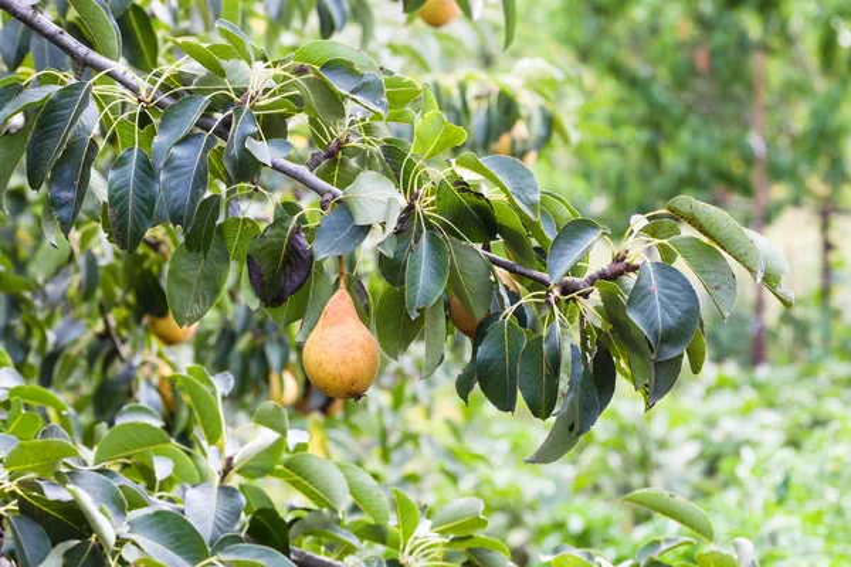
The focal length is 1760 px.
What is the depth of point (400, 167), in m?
1.431
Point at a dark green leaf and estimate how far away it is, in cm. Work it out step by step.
Position in the image: (54, 129)
Endpoints: (30, 186), (80, 82)
Size in the image = √((80 - 30)² + (186 - 82)²) = 115 px
True size ≈ 9.1 cm
Distance = focal length · true size / size in the image = 1760 · 9.1 / 115 = 139.3 cm
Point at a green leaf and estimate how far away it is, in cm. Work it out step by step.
Position in the image: (736, 244)
Endpoints: (675, 197), (793, 295)
Size in the image = √((793 - 675)² + (295 - 197)²) = 153 px
True size ≈ 11.4 cm
Distance = focal length · true size / size in the image = 1760 · 11.4 / 153 = 131.1 cm
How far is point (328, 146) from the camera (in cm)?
145.9
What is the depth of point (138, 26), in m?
1.914
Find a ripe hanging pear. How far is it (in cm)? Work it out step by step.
Position in the image: (341, 350)
Endpoints: (341, 279), (343, 397)
Size in the image = √((343 - 341)² + (397 - 279)²) = 118 px
True size ≈ 9.4 cm
Distance = focal length · true size / size in the image = 1760 · 9.4 / 118 = 140.2 cm
